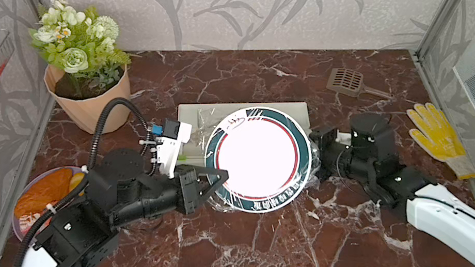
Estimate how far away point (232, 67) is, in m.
1.200
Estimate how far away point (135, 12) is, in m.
1.155
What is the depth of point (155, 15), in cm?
117.0
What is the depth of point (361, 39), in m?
1.246
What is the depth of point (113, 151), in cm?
52.6
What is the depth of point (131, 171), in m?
0.505
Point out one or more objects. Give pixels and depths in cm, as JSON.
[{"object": "purple plate of toy food", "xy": [35, 200], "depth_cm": 87.0}, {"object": "beige flower pot", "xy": [78, 95], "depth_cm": 97.0}, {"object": "brown slotted spatula", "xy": [346, 81], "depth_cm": 113.2}, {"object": "white green artificial flowers", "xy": [72, 41], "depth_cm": 85.4}, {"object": "yellow work glove", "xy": [437, 138], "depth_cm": 101.9}]
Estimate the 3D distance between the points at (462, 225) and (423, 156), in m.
0.529
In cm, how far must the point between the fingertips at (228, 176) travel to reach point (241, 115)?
10.6
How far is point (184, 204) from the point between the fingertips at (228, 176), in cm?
11.0
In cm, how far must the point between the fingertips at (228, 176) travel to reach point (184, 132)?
11.2
